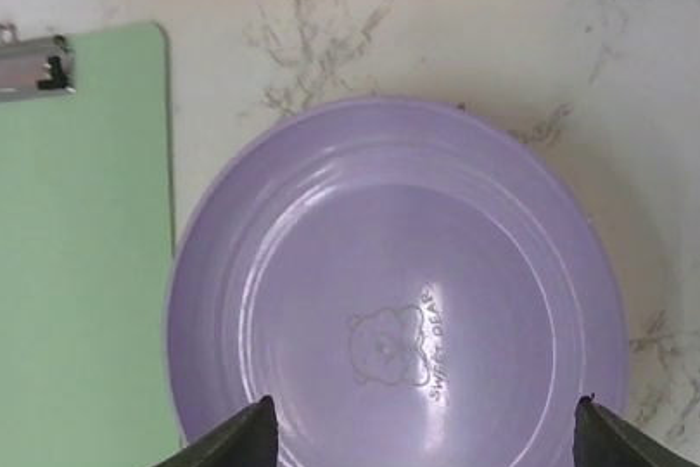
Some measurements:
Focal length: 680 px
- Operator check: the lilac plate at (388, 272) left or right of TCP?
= left
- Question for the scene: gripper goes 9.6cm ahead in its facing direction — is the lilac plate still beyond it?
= Yes
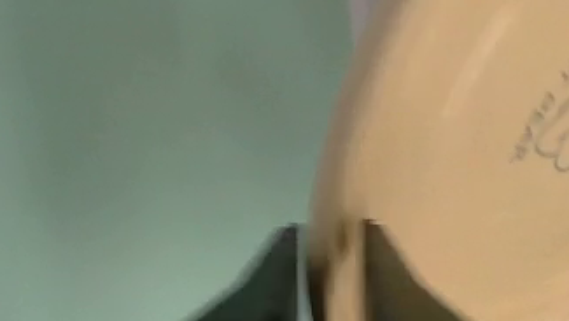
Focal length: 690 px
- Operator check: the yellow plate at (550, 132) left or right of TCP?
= right
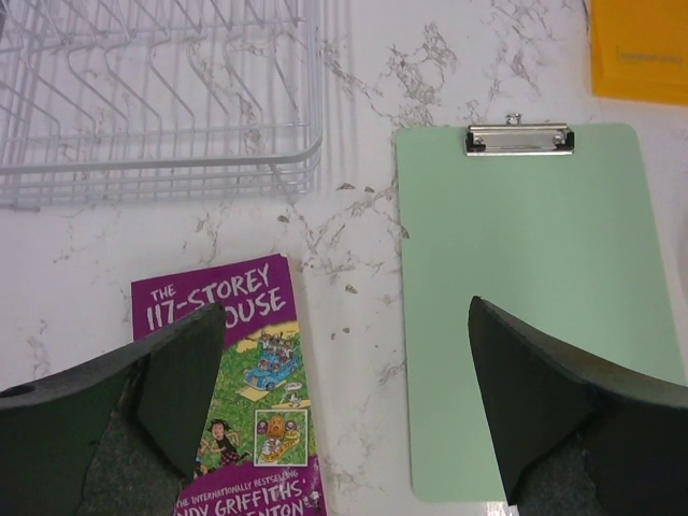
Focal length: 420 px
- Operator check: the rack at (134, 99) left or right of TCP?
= left
